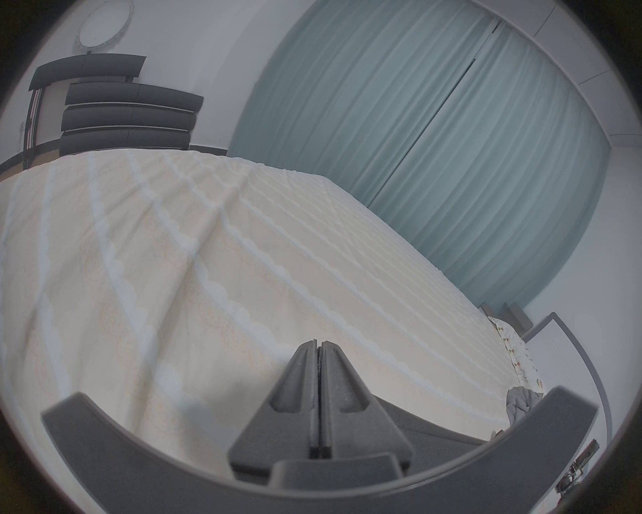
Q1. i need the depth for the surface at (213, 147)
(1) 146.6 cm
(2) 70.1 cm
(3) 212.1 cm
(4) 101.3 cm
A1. 1

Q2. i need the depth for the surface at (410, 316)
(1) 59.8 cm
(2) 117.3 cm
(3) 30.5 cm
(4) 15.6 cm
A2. 3

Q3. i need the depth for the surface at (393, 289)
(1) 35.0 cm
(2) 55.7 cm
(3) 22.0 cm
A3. 1

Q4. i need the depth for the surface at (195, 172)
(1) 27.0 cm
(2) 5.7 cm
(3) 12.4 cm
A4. 1

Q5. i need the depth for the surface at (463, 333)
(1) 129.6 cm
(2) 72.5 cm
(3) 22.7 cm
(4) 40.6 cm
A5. 4

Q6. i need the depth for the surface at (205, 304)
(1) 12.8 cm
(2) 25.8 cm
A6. 1

